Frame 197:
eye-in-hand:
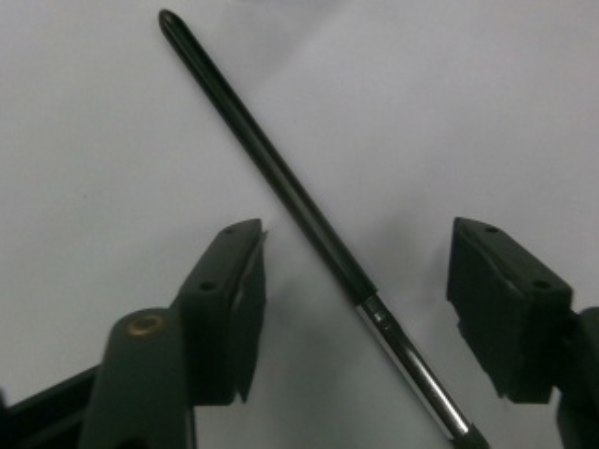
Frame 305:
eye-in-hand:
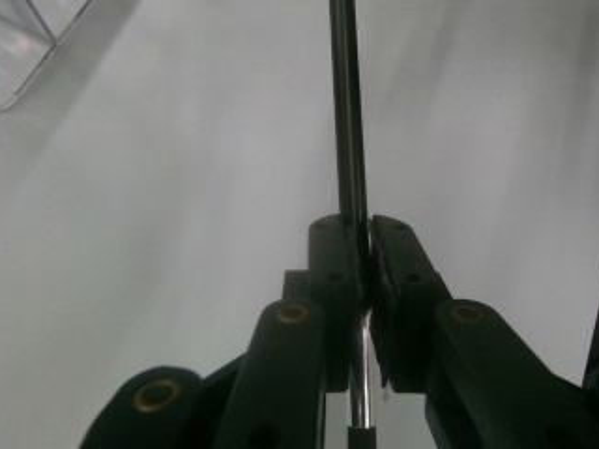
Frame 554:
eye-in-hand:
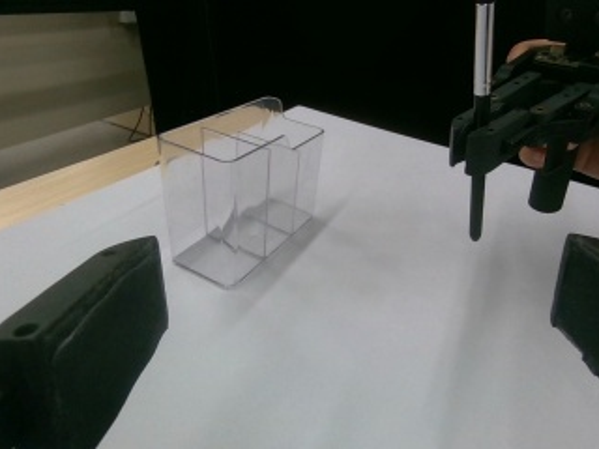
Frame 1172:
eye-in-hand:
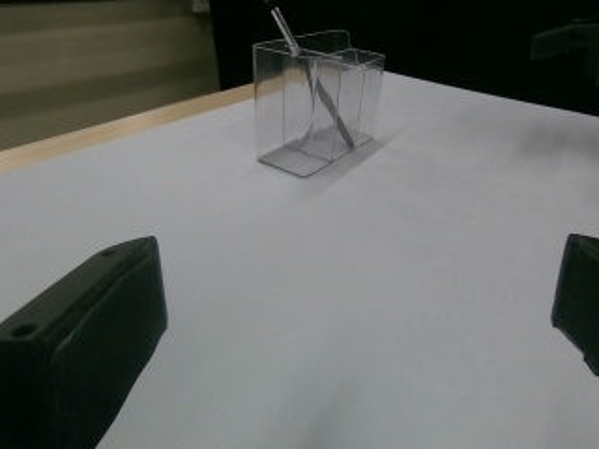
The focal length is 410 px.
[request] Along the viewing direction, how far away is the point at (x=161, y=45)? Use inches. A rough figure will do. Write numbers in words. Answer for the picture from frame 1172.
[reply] Sixty-seven inches.
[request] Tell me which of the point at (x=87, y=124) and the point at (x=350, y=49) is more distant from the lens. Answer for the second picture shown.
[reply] The point at (x=87, y=124).
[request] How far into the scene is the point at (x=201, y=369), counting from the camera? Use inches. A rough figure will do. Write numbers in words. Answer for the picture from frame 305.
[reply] Seven inches.
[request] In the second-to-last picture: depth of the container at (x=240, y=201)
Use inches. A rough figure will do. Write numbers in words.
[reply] Ten inches.
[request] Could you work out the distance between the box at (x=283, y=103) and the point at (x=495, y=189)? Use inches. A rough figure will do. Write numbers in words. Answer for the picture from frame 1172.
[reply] Eight inches.
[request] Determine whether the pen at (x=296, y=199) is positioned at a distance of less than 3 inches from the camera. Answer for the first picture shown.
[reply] No.
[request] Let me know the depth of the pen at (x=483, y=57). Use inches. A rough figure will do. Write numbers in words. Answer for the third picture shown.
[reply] Seven inches.
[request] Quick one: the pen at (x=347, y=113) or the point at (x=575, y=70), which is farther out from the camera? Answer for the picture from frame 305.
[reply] The point at (x=575, y=70).
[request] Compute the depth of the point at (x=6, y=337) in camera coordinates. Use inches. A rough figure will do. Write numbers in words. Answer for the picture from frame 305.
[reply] Seven inches.
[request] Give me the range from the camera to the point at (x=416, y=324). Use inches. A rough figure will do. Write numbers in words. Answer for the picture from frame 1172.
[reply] Nine inches.
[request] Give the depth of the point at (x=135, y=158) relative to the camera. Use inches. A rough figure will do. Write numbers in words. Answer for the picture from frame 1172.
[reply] Fifteen inches.
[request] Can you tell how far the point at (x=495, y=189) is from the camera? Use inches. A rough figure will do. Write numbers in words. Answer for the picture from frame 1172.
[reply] Fourteen inches.
